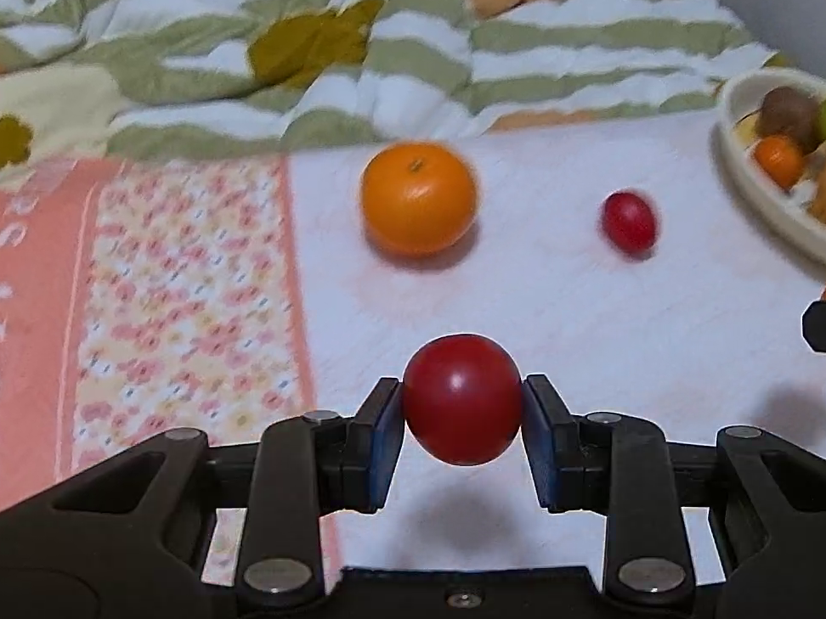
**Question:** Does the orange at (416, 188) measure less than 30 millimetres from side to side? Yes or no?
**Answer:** No

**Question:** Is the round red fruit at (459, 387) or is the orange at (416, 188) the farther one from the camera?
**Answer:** The orange

